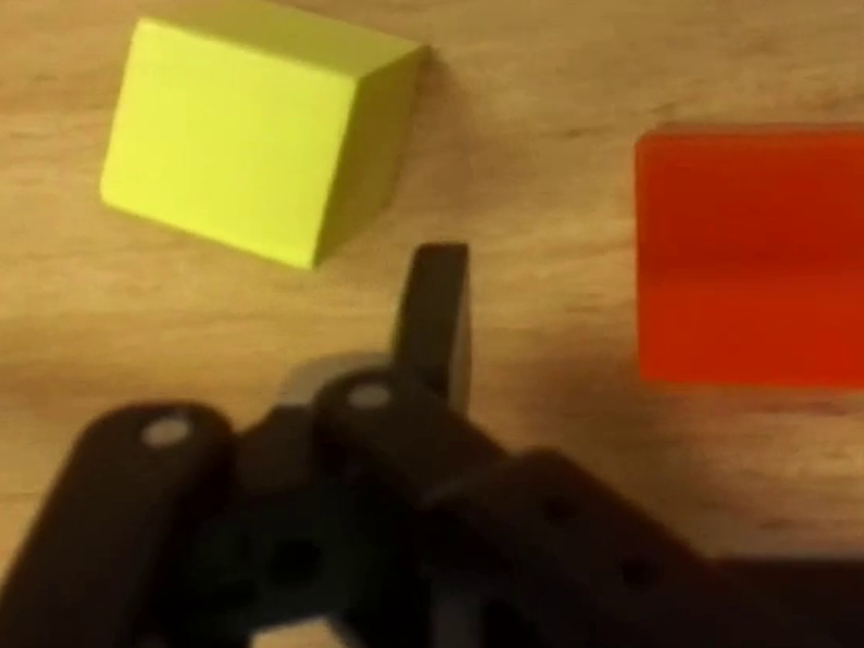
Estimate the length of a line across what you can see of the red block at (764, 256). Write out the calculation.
Real size ≈ 3.3 cm
Endpoints: (764, 126), (764, 387)
Apparent size = 387 - 126 = 261 px
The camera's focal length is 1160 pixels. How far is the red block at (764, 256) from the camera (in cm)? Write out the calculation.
Distance = focal length * real size / apparent size = 1160 * 3.3 / 261 = 14.7 cm
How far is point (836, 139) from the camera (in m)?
0.143
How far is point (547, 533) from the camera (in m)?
0.089
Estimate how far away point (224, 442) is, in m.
0.108
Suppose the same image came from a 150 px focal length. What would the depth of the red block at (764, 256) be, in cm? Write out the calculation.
Distance = focal length * real size / apparent size = 150 * 3.3 / 261 = 1.9 cm
